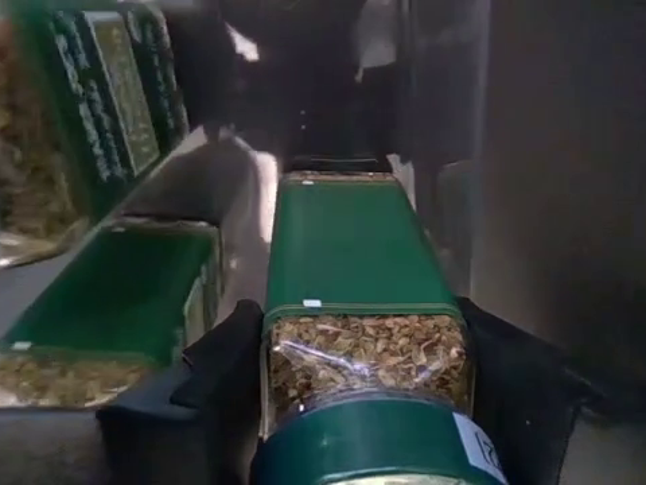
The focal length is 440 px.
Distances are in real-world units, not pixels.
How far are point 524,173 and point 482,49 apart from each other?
0.156 ft

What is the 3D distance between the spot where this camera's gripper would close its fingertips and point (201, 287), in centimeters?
5.7

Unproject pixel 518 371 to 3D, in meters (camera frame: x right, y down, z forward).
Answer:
(0.031, 0.021, 0.070)

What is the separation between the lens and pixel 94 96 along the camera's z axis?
87 mm

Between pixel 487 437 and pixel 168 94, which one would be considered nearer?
pixel 487 437

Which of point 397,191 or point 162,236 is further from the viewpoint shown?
point 162,236

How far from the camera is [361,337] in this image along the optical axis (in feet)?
0.264

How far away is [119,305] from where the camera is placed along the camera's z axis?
0.118 metres

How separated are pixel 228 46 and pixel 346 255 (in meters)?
0.084

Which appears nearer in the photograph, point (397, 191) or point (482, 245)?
point (397, 191)

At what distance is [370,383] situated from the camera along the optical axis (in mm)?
75

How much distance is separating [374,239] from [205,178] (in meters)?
0.080

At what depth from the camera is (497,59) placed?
0.144m

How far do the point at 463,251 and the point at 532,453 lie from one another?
116 mm

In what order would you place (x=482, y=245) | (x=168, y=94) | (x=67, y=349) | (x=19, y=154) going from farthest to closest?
(x=482, y=245)
(x=168, y=94)
(x=67, y=349)
(x=19, y=154)

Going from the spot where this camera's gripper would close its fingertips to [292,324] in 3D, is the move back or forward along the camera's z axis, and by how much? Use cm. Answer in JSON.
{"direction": "back", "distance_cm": 2.8}

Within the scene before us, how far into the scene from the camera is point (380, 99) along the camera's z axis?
14.8cm

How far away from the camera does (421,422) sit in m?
0.066

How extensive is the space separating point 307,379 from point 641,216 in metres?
0.162

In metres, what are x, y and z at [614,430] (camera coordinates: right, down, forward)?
(0.034, 0.022, 0.051)

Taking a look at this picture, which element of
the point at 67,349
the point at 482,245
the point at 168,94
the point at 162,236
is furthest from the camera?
the point at 482,245

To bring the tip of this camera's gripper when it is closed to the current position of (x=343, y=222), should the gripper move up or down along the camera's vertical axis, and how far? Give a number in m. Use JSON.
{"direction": "up", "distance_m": 0.025}

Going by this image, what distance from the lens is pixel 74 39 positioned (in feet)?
0.272

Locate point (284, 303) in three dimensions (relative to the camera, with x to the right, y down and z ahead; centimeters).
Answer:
(-0.8, 1.2, 8.5)

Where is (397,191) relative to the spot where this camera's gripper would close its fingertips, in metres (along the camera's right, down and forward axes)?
(0.014, -0.035, 0.020)

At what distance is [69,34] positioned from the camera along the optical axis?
0.269ft

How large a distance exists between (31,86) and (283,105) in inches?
3.43
